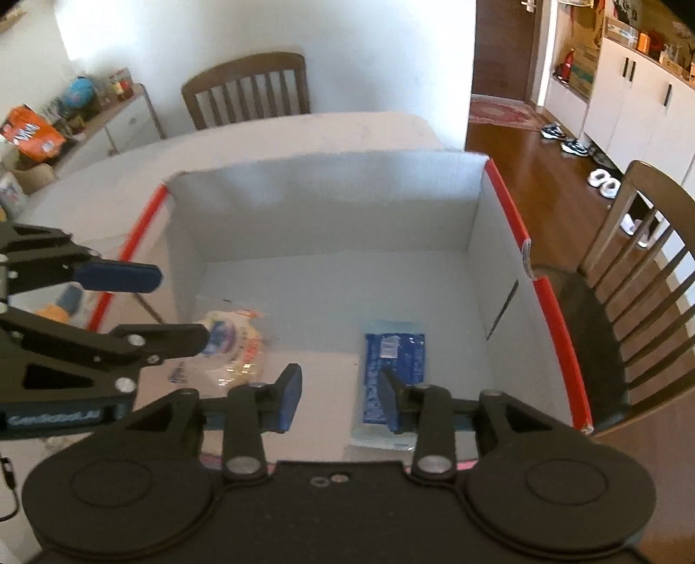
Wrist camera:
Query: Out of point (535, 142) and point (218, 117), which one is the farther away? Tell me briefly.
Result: Point (535, 142) is the more distant one.
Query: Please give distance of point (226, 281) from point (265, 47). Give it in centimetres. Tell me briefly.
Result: Around 106.6 centimetres.
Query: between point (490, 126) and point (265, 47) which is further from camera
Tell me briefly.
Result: Point (490, 126), by depth.
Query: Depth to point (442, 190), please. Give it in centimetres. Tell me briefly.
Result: Estimated at 25.1 centimetres.
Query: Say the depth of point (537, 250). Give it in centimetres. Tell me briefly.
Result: 128.2 centimetres or so.
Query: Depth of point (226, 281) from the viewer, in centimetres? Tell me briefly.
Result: 31.2 centimetres or so.
